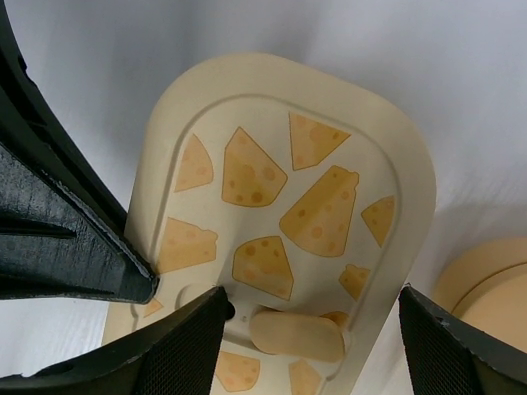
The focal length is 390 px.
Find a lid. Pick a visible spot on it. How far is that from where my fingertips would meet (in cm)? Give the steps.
Where the fingertips would meet: pixel (310, 290), depth ≈ 14.9 cm
Lid: pixel (300, 195), depth ≈ 13.8 cm
Forward = object depth - fingertip depth = 13.8 - 14.9 = -1.1 cm
Right of the fingertips ≈ -0.3 cm
Down from the fingertips ≈ -3.5 cm
Total distance = √(forward² + right² + down²) = √((-1.1)² + (-0.3)² + (-3.5)²) = 3.7 cm
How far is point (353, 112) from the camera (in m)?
0.128
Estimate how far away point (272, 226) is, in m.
0.142
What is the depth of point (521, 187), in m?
0.177
